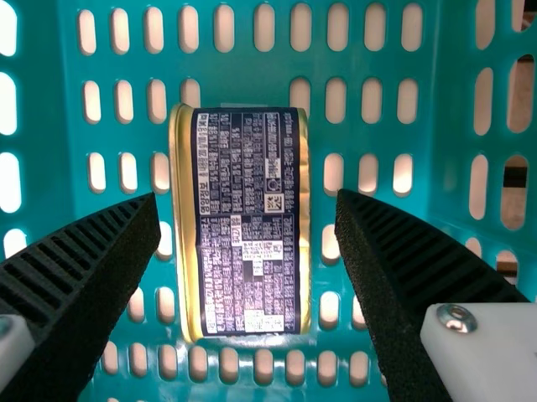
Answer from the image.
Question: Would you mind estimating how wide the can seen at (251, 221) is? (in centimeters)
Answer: It's about 5.0 centimeters across.

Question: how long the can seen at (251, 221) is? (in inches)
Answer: It's about 3.5 inches long.

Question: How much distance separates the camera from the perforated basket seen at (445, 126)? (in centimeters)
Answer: 15.9 centimeters.

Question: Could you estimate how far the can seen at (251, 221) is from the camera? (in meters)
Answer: Somewhere near 0.122 meters.

